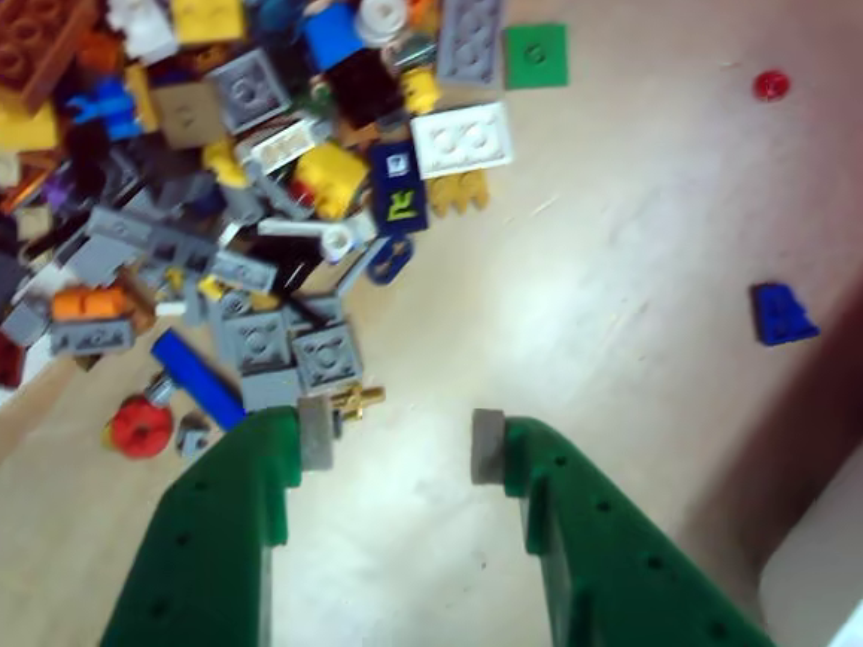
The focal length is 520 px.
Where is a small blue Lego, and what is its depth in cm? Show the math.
Pixel: (781, 319)
Endpoints: (778, 284), (790, 342)
Apparent size = sqrt((790 - 778)^2 + (342 - 284)^2) = 59 px
Actual size: about 1.7 cm
Depth = focal length * actual size / apparent size = 520 * 1.7 / 59 = 15.0 cm
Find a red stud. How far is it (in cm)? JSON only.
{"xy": [771, 84], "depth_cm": 14.0}
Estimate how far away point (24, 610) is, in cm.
13.9
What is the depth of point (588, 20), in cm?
13.7
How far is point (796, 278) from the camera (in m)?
0.147
